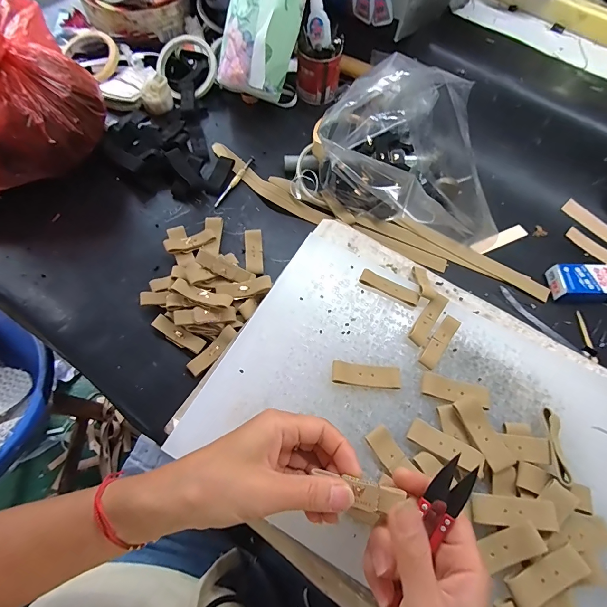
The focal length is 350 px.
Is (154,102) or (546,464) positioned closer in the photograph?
(546,464)

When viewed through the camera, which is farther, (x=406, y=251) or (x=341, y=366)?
(x=406, y=251)

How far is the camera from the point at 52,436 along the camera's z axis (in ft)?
3.197

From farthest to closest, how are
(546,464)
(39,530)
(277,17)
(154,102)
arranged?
(154,102) → (277,17) → (546,464) → (39,530)

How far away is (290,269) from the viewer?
37.1 centimetres

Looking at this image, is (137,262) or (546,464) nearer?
(546,464)

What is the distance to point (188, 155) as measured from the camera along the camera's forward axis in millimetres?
457

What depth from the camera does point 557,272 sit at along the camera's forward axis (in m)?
0.421

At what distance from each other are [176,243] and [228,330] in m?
0.130

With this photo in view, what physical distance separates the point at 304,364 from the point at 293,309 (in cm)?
5.6

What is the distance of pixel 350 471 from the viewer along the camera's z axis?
0.230 m

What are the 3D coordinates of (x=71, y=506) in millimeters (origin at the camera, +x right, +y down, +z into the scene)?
(-155, 135, 235)

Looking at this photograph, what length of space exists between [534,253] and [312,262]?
0.302 meters

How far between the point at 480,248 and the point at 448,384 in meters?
0.218

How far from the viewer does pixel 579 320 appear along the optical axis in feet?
1.366

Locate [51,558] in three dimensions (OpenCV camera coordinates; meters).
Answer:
(-0.161, 0.163, 0.225)

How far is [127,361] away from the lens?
1.194 ft

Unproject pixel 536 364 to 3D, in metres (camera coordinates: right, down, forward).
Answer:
(0.226, 0.059, 0.340)

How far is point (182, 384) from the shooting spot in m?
0.358

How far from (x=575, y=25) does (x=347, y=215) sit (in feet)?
1.595

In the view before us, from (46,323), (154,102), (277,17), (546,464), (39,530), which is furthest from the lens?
(154,102)

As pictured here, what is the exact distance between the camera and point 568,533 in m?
0.276

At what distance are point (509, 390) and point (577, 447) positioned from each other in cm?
6.8
